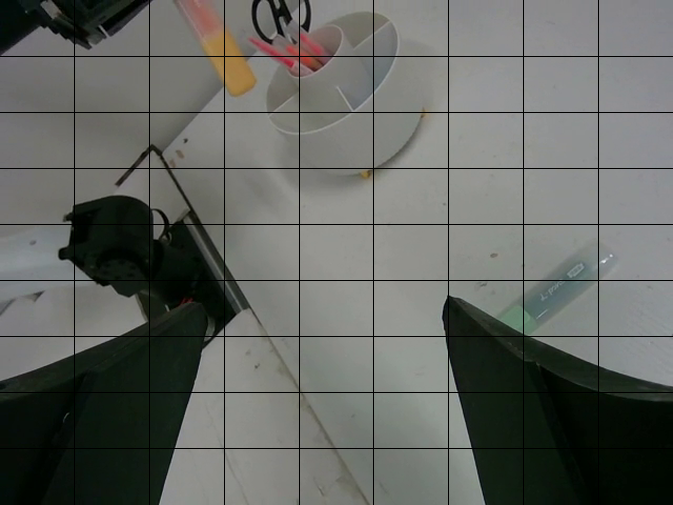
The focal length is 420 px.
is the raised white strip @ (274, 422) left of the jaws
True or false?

True.

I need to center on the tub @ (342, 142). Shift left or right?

right

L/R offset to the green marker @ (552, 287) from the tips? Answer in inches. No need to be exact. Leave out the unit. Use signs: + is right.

+6

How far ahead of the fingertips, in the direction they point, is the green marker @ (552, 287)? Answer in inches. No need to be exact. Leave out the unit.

4

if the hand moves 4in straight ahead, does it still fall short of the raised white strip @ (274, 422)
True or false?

False.

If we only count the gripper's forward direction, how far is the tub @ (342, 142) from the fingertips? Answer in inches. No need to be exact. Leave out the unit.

10

